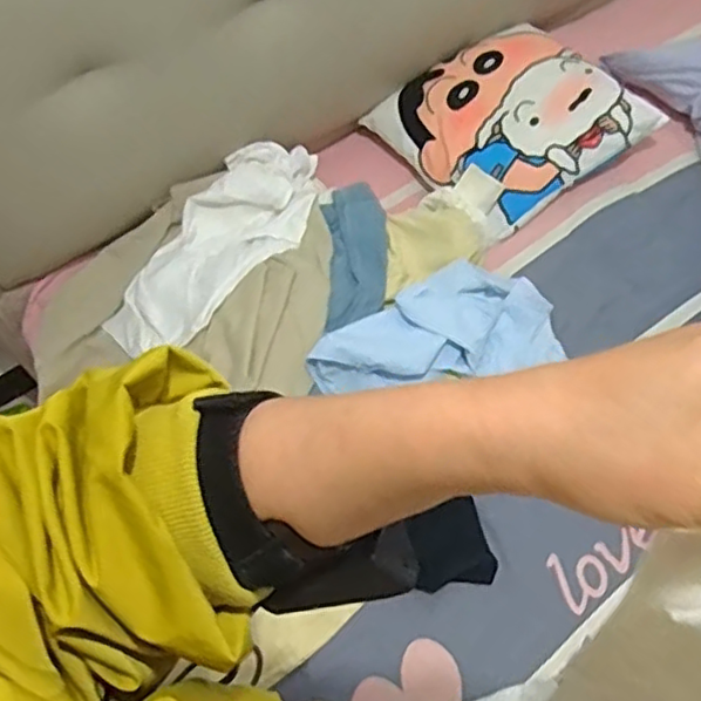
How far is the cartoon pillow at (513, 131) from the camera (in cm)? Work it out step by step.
Edge pixels: (359, 124), (667, 118)
Actual size: about 55.5 cm
Size in the image = sqrt((667 - 359)^2 + (124 - 118)^2) = 308 px
Focal length: about 740 px
Distance = focal length * actual size / size in the image = 740 * 55.5 / 308 = 133.3 cm
